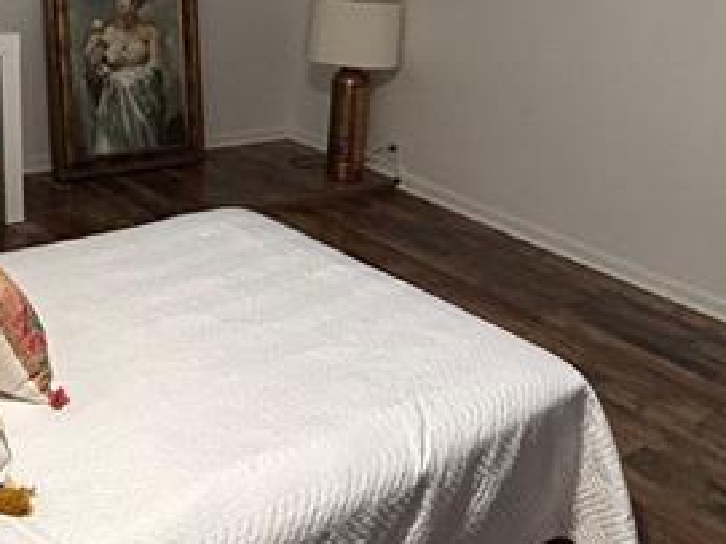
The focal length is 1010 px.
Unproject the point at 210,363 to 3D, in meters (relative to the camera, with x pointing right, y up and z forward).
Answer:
(-0.28, -0.16, 1.88)

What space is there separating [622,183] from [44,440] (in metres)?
2.55

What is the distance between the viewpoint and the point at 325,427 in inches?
67.4

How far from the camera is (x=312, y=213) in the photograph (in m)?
4.08

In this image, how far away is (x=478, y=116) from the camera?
13.4 feet

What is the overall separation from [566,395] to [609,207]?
6.04 feet

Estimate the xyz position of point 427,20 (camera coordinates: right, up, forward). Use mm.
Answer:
(270, 1060, 4201)

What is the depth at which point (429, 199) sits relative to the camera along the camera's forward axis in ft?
14.3

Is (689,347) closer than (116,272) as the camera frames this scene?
No

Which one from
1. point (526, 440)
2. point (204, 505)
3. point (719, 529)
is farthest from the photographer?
point (719, 529)

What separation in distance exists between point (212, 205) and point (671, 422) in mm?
1926

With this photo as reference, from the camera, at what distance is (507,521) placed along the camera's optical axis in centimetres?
200

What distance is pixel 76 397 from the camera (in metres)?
1.74

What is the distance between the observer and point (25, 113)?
13.6 feet

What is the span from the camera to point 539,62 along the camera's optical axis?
3.82 m

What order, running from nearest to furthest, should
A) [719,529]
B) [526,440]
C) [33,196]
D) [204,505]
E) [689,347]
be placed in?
[204,505] → [526,440] → [719,529] → [689,347] → [33,196]

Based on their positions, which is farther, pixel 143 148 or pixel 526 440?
pixel 143 148

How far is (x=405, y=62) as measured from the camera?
435cm

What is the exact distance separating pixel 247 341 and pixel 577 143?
2146 mm

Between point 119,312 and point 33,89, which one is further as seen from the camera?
point 33,89

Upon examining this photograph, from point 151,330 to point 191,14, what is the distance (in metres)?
2.65

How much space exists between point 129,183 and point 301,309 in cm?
227

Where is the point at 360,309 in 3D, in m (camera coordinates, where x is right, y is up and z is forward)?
(-0.01, -0.07, 2.15)
